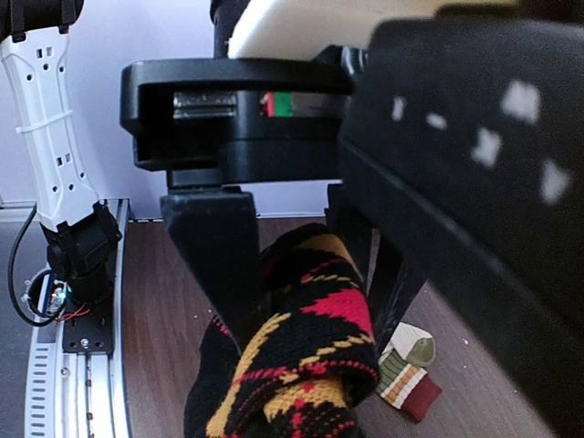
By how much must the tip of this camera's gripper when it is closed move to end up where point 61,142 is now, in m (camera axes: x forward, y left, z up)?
(0.140, 0.227, 0.126)

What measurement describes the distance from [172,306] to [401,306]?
376mm

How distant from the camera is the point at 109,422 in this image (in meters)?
0.244

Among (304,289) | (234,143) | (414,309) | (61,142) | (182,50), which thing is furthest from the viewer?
(414,309)

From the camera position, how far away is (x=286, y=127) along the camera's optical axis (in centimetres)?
6.0

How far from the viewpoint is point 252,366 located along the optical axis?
0.068 meters

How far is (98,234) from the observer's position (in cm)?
29.4

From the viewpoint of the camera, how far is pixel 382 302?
93 millimetres

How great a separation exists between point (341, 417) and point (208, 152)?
0.064 meters

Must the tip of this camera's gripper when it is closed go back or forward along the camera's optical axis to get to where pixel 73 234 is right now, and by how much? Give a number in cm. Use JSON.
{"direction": "forward", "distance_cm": 17.4}

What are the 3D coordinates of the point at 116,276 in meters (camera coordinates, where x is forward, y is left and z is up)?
(0.398, 0.265, -0.087)

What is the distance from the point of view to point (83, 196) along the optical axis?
269 mm

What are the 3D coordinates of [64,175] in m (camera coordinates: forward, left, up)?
(0.243, 0.227, 0.040)

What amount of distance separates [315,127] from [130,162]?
536 millimetres

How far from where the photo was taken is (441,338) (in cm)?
46.2

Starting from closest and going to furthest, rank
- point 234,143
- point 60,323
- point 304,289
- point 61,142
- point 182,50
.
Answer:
point 234,143
point 304,289
point 61,142
point 60,323
point 182,50

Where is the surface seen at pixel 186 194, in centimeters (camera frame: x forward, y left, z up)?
(5.9, 2.2, 0.4)

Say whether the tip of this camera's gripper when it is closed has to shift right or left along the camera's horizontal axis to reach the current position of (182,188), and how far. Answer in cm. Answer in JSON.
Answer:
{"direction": "left", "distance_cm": 2.6}

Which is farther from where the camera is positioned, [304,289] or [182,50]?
[182,50]

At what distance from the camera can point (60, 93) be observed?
0.709ft

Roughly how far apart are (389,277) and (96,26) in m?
0.514

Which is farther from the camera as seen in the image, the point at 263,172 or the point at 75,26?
the point at 75,26

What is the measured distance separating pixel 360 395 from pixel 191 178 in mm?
65

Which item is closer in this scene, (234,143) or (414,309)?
(234,143)

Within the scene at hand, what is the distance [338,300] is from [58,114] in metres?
0.299

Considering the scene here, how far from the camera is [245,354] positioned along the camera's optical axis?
74mm

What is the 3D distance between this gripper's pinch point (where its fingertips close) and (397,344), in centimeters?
38.0
